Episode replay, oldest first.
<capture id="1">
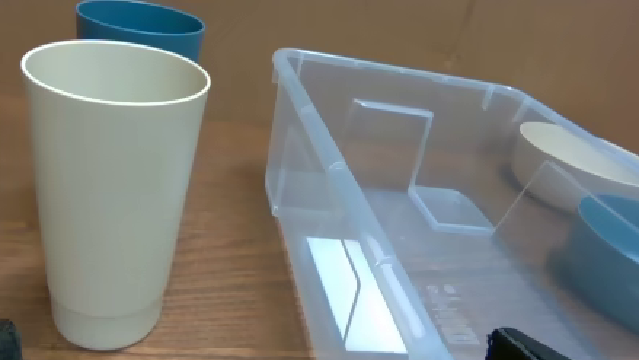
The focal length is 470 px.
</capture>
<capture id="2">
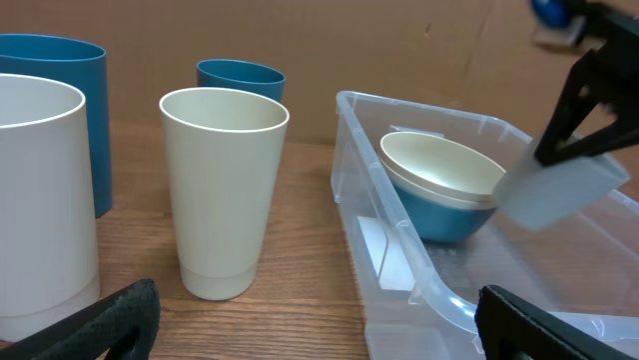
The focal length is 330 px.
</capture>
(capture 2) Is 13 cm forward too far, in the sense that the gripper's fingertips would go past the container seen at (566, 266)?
No
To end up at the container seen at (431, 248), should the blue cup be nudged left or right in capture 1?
Right
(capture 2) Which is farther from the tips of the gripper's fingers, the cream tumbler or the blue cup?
The blue cup
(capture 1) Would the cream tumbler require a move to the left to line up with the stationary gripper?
No
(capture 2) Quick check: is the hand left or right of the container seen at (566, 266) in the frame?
Left
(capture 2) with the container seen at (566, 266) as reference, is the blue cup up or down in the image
Up
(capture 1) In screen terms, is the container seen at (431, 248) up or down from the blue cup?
Down
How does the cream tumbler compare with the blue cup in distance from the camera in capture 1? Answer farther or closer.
Closer
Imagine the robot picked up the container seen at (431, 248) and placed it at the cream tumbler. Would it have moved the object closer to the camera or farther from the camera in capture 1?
Closer
